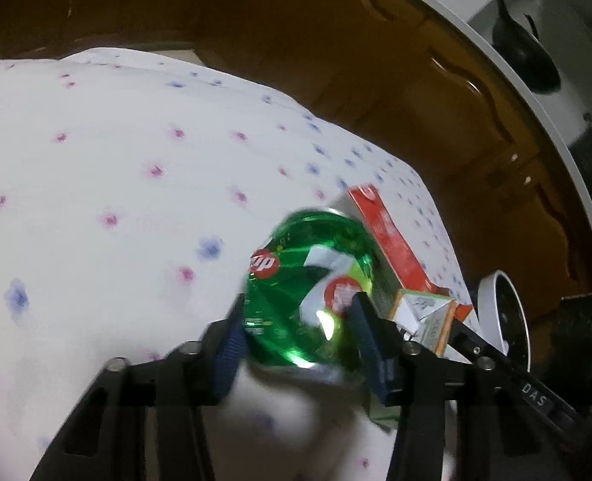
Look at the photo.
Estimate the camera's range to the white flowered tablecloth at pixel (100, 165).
12.1 centimetres.
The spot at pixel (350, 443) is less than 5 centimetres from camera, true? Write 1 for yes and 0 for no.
0
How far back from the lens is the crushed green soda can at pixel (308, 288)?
11.2 centimetres.
